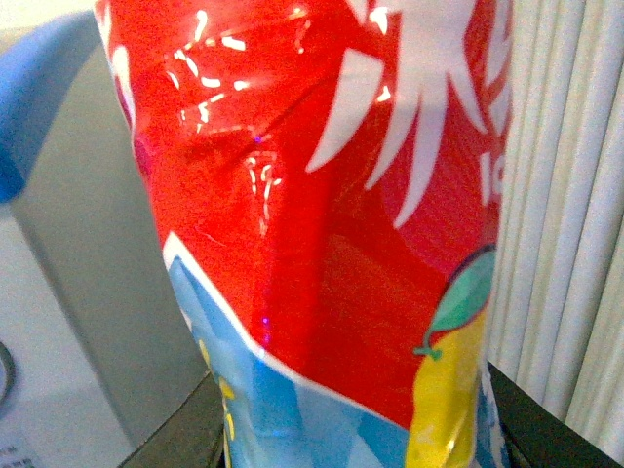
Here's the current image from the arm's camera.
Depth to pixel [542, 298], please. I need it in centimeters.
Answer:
46.9 centimeters
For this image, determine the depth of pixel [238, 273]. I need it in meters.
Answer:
0.062 meters
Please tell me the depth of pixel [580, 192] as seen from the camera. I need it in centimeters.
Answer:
39.5 centimeters
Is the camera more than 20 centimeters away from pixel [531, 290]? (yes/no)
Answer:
yes
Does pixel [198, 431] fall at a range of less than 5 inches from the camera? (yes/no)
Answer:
yes
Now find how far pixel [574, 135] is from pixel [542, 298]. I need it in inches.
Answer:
7.7 inches
